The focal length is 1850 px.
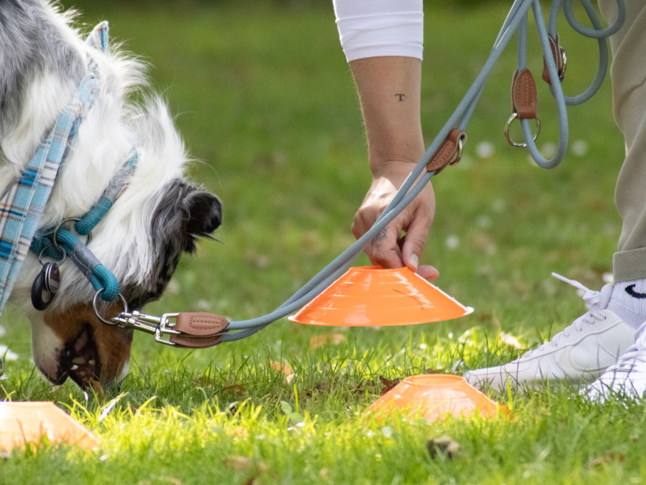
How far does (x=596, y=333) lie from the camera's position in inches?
216

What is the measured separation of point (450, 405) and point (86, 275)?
1.35m

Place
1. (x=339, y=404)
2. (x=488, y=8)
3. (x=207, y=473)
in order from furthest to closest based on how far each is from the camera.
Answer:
(x=488, y=8) → (x=339, y=404) → (x=207, y=473)

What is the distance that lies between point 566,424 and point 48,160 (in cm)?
174

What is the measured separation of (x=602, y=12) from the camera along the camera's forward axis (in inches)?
242

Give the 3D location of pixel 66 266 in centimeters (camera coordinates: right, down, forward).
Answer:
(-74, 7, 535)

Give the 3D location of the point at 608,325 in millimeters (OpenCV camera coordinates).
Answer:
(849, 247, 5496)

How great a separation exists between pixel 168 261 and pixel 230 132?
1216 cm

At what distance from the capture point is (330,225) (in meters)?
13.5

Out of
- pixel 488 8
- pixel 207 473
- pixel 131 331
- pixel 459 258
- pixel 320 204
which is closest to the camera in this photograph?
pixel 207 473

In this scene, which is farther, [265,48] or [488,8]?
[488,8]

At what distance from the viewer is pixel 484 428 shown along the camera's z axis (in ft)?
13.3

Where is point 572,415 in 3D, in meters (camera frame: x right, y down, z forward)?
(0.57, 0.40, 4.23)

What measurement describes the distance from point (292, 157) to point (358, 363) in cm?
1053

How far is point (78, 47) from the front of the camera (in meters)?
5.39

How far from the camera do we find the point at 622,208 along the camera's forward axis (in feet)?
19.9

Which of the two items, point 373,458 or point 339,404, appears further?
point 339,404

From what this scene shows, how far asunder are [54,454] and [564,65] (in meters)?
2.03

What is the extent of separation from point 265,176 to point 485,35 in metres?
10.4

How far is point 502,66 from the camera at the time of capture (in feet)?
72.1

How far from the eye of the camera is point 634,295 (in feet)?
18.8

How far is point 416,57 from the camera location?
5.64 m

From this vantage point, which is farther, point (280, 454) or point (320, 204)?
point (320, 204)
